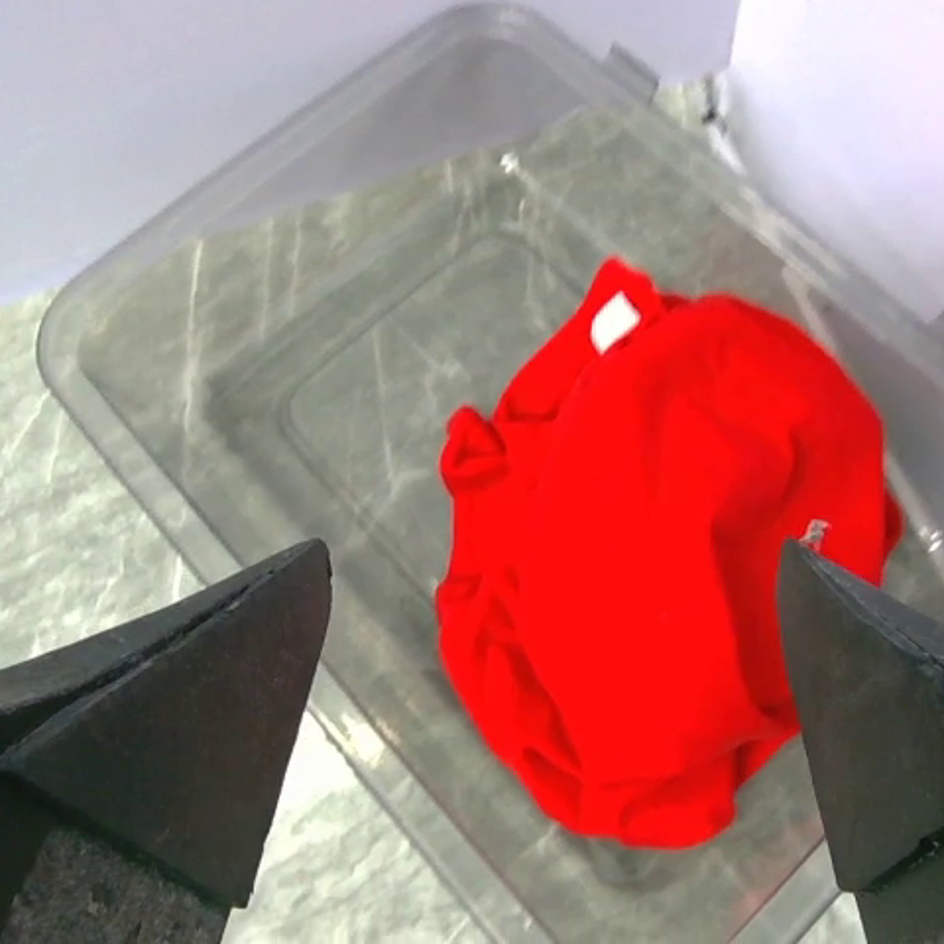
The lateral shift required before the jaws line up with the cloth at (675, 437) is 4.7 cm to the right.
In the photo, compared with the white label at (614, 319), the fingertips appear lower.
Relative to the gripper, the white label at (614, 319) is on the right.
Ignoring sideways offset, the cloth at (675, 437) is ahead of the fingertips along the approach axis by 14.4 cm.
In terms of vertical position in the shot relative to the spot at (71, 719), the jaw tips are further up.
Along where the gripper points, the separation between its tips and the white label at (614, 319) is 22.1 cm.
